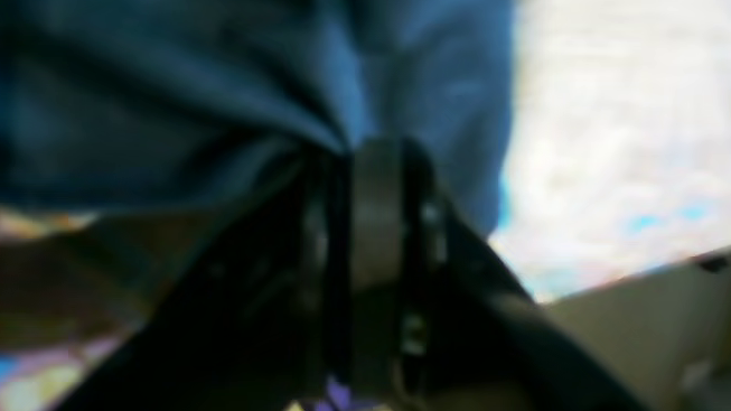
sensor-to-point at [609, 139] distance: 18.2 centimetres
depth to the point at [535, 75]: 15.8 centimetres
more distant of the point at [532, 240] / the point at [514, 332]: the point at [532, 240]
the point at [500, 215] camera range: 16.8 centimetres
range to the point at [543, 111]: 16.4 centimetres
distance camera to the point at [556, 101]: 16.6 centimetres
